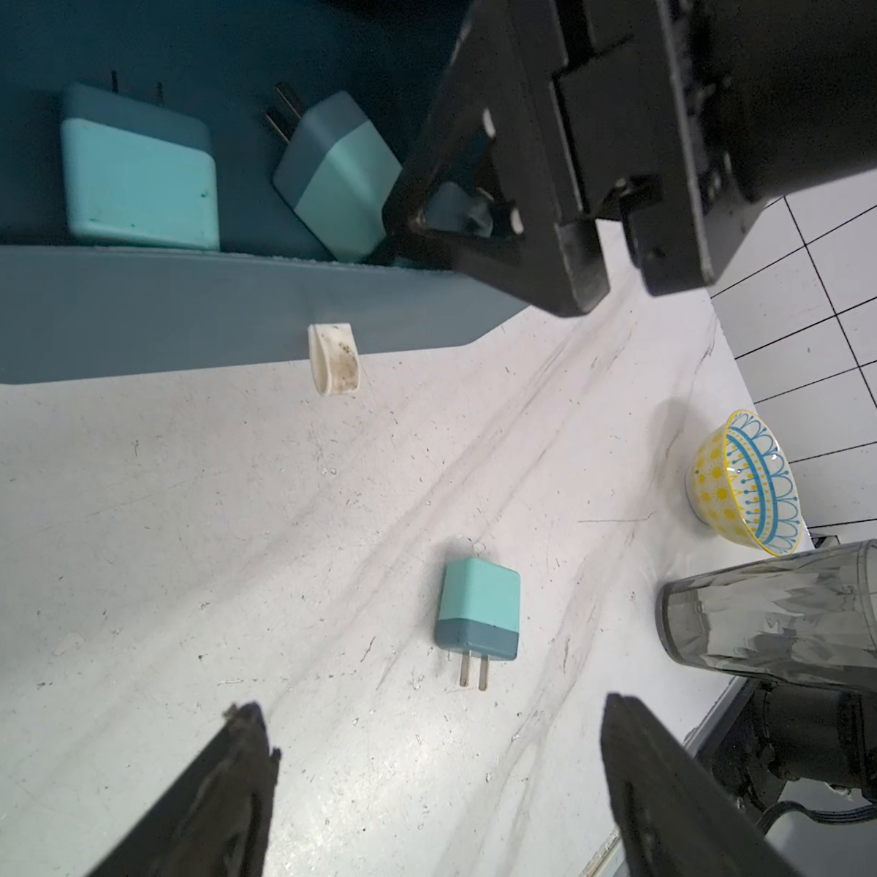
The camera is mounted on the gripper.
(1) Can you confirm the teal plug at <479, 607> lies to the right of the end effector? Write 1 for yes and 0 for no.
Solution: 1
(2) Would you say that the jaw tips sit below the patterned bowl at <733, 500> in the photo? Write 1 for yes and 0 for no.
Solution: 1.
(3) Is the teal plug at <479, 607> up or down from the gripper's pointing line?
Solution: Shift down.
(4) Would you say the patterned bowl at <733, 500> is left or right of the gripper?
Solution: Right!
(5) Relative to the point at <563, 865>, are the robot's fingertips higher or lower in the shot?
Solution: In the shot, the robot's fingertips appear higher than the point at <563, 865>.
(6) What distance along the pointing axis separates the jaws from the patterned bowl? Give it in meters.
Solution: Roughly 0.273 meters ahead of the tips.
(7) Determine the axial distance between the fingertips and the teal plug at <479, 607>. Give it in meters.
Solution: 0.136 meters or so.
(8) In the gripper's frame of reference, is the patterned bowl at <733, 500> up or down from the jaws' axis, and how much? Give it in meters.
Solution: The gripper should go 0.133 meters down.
